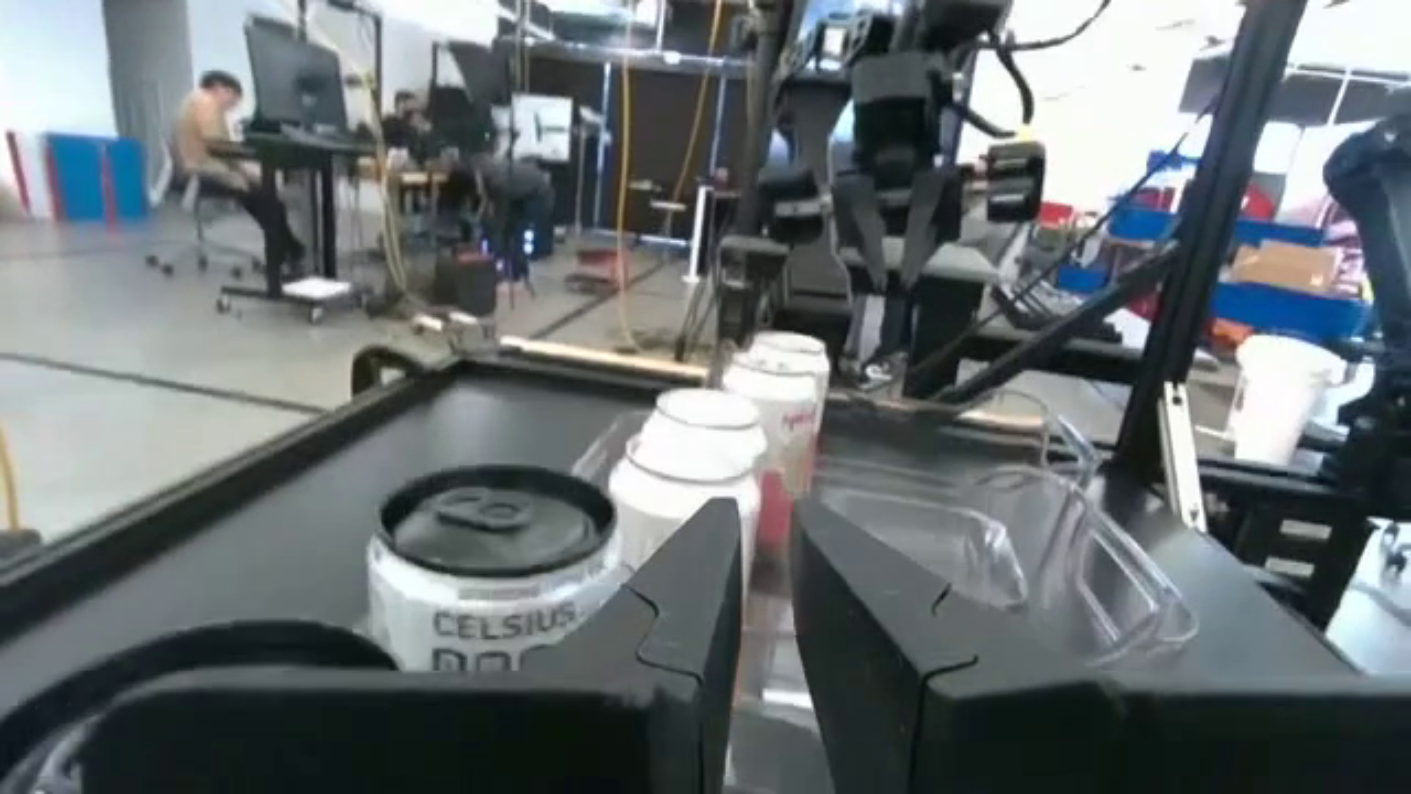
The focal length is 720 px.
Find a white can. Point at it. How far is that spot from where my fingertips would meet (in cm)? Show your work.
Where the fingertips would meet: at (778, 528), depth ≈ 11.0 cm
White can: at (497, 543), depth ≈ 16.0 cm
Ahead = object depth − fingertip depth = 16.0 − 11.0 = 5.0 cm
Right of the fingertips ≈ -5.8 cm
Down from the fingertips ≈ 1.2 cm
Straight-line distance = √(ahead² + right² + down²) = √(5.0² + (-5.8)² + 1.2²) = 7.8 cm
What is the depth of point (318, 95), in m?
3.695
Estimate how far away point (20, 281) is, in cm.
440.0
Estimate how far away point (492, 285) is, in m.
4.326
